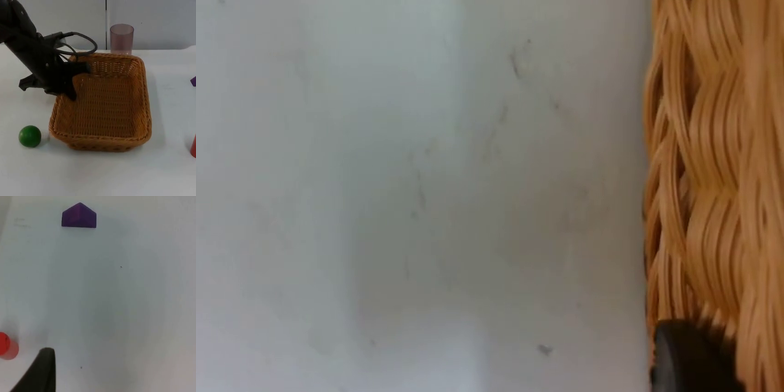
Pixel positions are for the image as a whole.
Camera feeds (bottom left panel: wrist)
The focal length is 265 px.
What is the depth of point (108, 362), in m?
0.377
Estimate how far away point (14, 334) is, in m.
0.390
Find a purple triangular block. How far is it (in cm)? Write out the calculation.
Location: (79, 215)
Opposite edges: (61, 214), (96, 215)
Size in the image = √((96 - 61)² + (215 - 214)²) = 35 px
Physical size ≈ 5.9 cm
Distance = focal length · physical size / size in the image = 265 · 5.9 / 35 = 44.7 cm
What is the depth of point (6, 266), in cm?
42.9
